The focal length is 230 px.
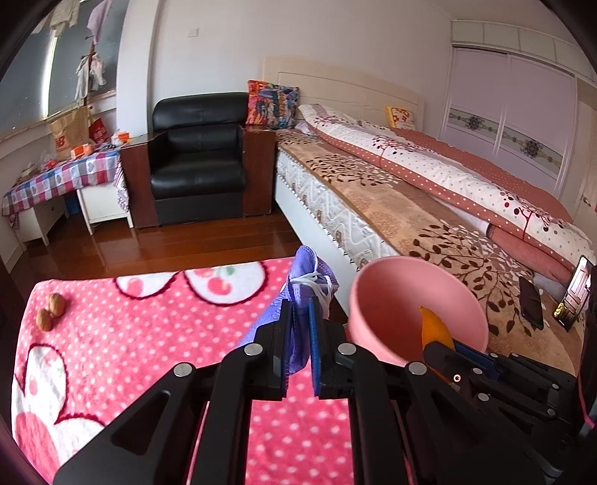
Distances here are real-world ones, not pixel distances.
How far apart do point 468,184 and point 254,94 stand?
1.473 m

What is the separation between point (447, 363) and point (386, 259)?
0.822 ft

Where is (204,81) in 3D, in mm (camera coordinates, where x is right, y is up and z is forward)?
(-739, 1283, 1329)

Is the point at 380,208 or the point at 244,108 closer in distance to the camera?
the point at 380,208

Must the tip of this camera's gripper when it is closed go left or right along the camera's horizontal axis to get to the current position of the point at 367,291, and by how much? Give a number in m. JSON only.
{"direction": "right", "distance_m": 0.107}

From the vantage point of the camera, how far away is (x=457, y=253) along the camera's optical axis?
1.355 ft

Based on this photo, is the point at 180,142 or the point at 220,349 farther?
the point at 180,142

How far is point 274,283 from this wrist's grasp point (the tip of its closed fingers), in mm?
192

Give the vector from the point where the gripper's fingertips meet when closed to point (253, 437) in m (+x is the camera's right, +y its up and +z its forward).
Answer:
(-0.043, -0.145, 0.027)

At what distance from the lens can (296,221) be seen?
111.9 centimetres

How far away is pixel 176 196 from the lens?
3.750 ft

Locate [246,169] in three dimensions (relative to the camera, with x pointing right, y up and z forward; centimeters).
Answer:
(-29.9, 43.1, 122.6)

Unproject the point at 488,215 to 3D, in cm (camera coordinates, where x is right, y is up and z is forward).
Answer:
(50.1, 8.1, 45.3)

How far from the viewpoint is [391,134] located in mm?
1471

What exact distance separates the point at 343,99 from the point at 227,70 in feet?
3.284

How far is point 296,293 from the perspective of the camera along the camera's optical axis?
0.442 feet

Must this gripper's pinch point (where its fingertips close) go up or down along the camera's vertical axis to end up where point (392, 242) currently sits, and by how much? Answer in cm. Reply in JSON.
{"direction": "up", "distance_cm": 4.3}

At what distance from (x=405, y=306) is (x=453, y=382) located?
12.59 inches

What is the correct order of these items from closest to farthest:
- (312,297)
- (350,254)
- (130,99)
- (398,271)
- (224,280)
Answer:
1. (312,297)
2. (224,280)
3. (398,271)
4. (350,254)
5. (130,99)

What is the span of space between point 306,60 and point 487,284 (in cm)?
191.9

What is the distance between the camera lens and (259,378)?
0.227 feet

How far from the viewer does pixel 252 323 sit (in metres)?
0.268

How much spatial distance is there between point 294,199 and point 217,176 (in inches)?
18.42

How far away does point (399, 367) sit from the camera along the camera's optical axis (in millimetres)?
73

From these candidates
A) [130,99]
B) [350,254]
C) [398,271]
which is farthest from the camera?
[130,99]

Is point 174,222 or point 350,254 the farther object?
point 174,222

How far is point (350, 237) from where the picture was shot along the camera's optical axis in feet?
2.240
